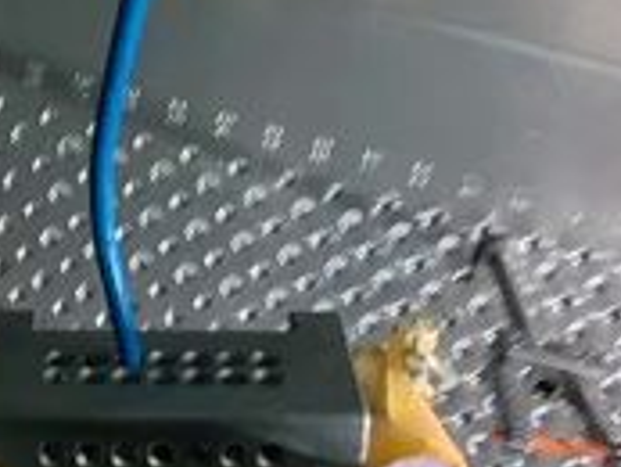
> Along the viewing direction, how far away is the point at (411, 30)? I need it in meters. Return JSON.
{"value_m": 0.421}
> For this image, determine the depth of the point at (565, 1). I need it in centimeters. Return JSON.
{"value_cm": 41.6}
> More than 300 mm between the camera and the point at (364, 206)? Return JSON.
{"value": true}
